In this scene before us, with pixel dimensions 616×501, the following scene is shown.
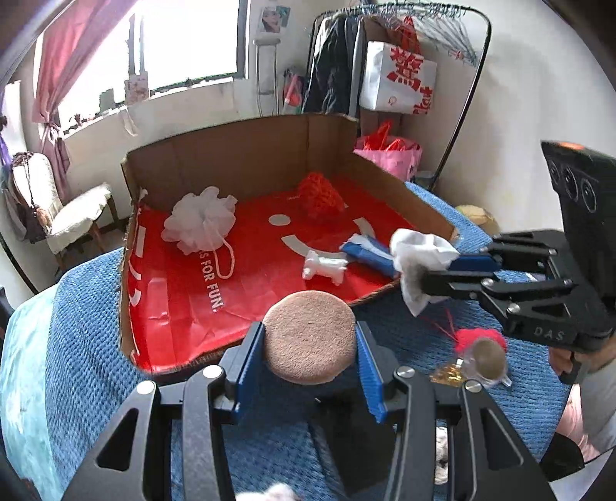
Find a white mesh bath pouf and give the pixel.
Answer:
(200, 222)

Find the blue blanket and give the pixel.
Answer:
[89,347]

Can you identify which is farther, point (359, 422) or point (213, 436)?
point (359, 422)

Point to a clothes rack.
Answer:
(486, 45)

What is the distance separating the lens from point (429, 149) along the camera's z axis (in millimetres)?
954

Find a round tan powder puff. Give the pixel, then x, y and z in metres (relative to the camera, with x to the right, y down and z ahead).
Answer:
(310,341), at (0.001, 0.035, 0.109)

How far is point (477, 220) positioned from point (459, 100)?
54.8 centimetres

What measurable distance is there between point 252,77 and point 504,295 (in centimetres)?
184.5

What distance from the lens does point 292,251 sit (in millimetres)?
298

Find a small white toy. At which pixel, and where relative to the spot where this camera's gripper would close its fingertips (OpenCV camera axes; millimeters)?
(323, 268), offset (16, -34, 120)

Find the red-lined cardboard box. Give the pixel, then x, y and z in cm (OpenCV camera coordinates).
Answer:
(246, 162), at (-9.5, -16.2, 33.0)

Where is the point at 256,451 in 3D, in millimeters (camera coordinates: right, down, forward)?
(-42, 146, 143)

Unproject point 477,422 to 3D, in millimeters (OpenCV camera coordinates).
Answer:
(51, 47, 46)

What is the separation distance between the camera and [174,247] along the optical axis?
0.892 feet

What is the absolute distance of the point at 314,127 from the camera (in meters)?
0.336

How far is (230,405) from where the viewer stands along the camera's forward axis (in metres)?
0.066

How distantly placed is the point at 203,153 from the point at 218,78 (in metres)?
1.587

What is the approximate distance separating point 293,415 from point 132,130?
1854 millimetres

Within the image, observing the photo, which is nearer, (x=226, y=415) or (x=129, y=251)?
(x=226, y=415)

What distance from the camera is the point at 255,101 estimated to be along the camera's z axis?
137.6 centimetres

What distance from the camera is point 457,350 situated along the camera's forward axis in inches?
7.85

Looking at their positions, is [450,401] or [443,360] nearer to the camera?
[450,401]

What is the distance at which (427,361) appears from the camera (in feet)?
0.672
